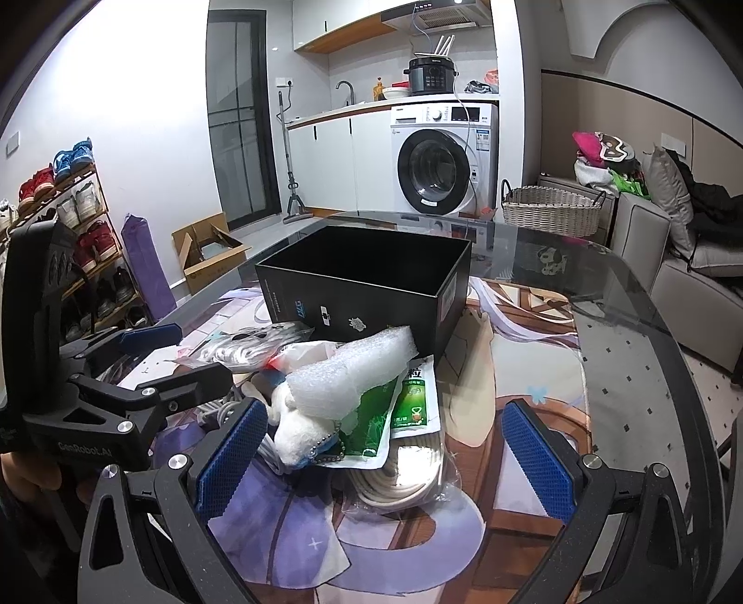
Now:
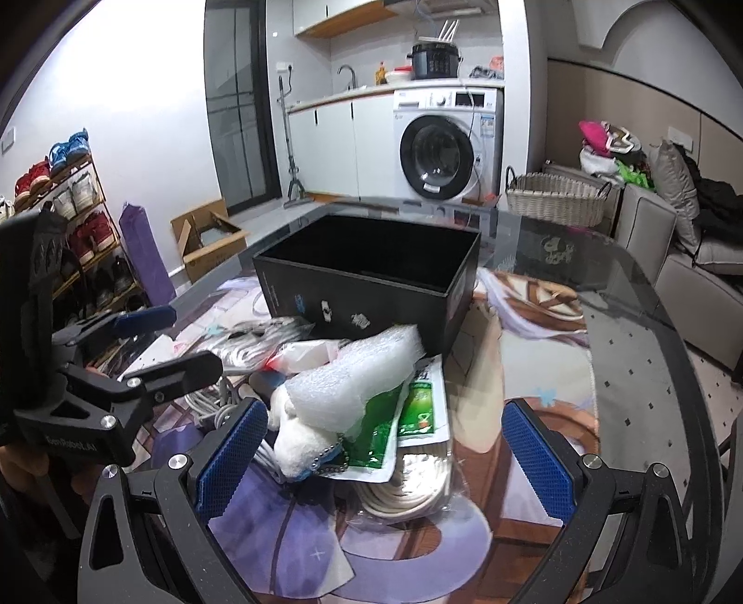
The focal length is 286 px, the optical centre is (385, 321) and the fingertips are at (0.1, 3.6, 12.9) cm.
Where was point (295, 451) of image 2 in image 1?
[294, 440]
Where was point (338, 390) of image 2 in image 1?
[335, 379]
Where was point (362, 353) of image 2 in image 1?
[358, 350]
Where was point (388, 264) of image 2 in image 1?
[383, 271]
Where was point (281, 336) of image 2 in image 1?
[282, 338]
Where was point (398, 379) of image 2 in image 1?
[392, 374]
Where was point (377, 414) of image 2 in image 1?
[372, 406]
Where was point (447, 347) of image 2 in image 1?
[439, 349]
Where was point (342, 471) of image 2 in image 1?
[339, 460]
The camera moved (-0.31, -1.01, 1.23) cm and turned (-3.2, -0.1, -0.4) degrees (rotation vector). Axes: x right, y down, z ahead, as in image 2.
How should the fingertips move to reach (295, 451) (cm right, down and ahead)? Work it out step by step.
Same point in image 1: (294, 440)
Lens distortion: too large to triangulate
Depth ≈ 12.6 cm
Right of the camera ≈ -4.4 cm
Down from the camera ≈ 6.4 cm
Offset = (right, down, depth) - fingertips = (-4.4, 6.4, 12.6) - (0.1, 3.6, 12.9) = (-4.5, 2.8, -0.3) cm
Is that point where the fingertips would close? no
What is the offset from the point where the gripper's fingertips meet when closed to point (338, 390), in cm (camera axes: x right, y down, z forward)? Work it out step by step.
Same point in image 1: (335, 379)
Lens distortion: small
Corrected for the turn = (335, 379) rotated by (3.2, 0.1, 0.4) degrees = (336, 362)
Disparity in y = 362 - 390 = -28 px
Pixels from centre = 362 - 321 = 41 px
Depth = (focal length × move down - pixels from centre × move ahead) / disparity = (286 × (-1.01) - 41 × 1.23) / (-28) = (-288.86 - 50.43) / (-28) = -339.29 / (-28) = 12.1 cm
Right of the camera = (x - centre x) × depth / focal length = (338 - 385) × 12.1 / 286 = -2.0 cm
Down from the camera = (y - centre y) × depth / focal length = (390 - 321) × 12.1 / 286 = 2.9 cm
Offset = (right, down, depth) - fingertips = (-2.0, 2.9, 12.1) - (0.1, 3.6, 12.9) = (-2.1, -0.7, -0.8) cm
Is that point where the fingertips would close? maybe
